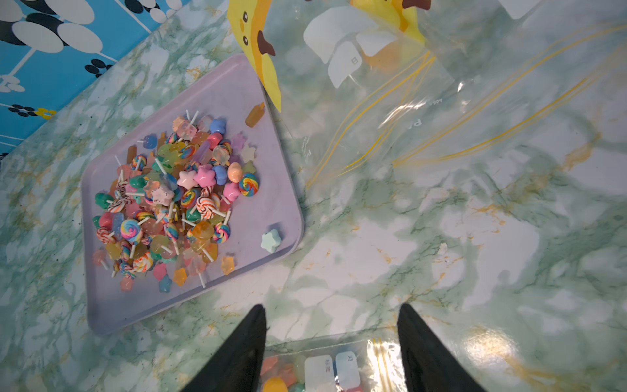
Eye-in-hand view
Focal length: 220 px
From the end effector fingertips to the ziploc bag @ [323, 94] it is 9 inches.
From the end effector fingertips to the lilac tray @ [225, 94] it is 12 inches.
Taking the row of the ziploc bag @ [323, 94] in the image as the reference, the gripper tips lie below it.
